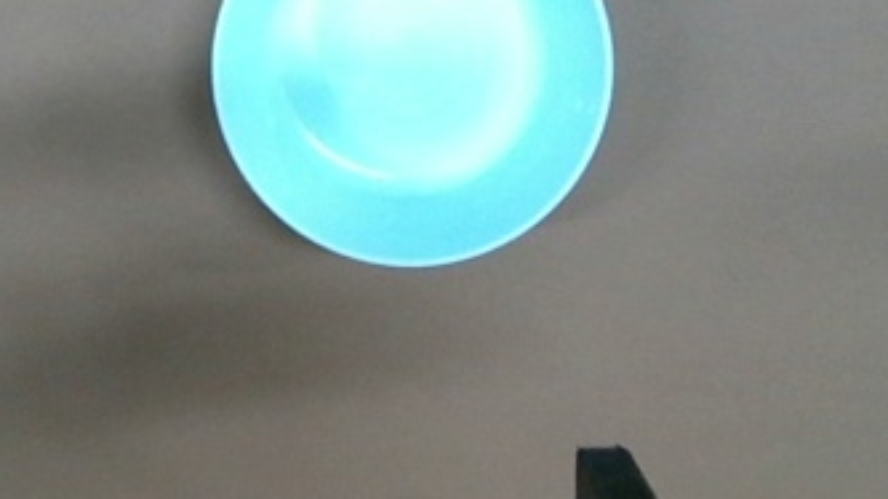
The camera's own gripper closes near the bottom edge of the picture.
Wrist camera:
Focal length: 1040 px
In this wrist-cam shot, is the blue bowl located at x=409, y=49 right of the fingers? Yes
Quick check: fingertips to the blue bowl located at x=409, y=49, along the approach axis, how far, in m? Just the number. 0.190
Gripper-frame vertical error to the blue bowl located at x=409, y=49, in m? 0.055 up
